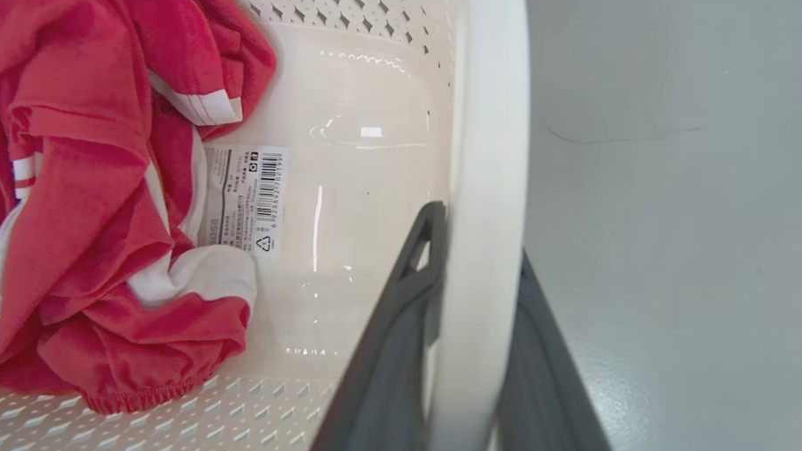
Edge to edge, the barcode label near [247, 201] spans 3.9 centimetres.
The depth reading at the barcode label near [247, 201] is 22.0 centimetres.
